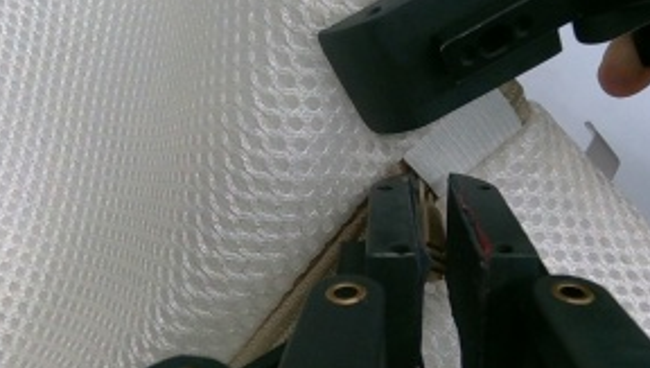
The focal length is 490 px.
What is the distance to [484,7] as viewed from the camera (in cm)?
8.4

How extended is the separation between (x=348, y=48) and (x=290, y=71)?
0.085 ft

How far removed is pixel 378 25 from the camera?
3.44 inches

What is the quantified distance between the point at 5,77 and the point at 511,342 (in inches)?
6.67

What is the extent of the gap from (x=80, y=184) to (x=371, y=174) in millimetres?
96

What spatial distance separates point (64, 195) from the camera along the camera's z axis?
0.159 m

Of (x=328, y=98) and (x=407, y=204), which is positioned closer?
(x=407, y=204)

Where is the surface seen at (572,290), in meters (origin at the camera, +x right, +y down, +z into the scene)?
(0.034, 0.015, 0.065)

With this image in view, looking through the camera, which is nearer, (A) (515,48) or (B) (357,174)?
(A) (515,48)

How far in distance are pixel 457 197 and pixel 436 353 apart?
0.033 metres

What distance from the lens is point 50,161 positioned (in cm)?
16.2

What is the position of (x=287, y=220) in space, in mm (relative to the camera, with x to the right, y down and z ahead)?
(-9, 9, 124)

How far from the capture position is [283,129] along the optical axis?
0.391 ft

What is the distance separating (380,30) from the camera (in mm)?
88

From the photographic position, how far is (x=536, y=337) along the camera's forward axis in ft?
0.203

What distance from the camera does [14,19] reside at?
0.168m

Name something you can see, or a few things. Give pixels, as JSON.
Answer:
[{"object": "mesh", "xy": [127, 145]}]

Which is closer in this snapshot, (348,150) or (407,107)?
(407,107)
